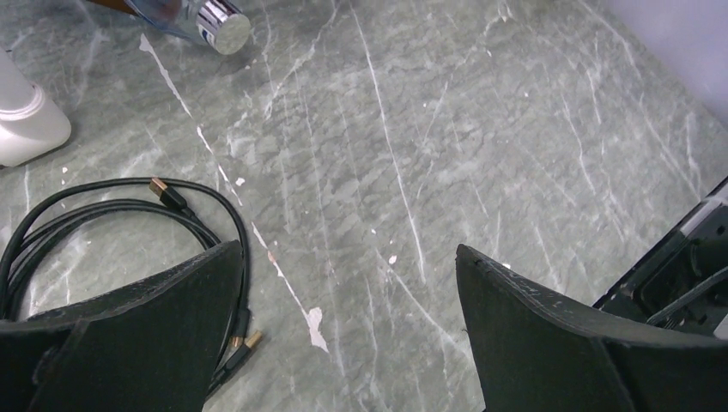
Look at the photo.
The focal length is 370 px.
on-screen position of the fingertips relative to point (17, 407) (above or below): above
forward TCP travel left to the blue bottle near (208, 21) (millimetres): 190
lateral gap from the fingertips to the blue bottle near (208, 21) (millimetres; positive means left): +108
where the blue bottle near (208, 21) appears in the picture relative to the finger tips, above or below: above
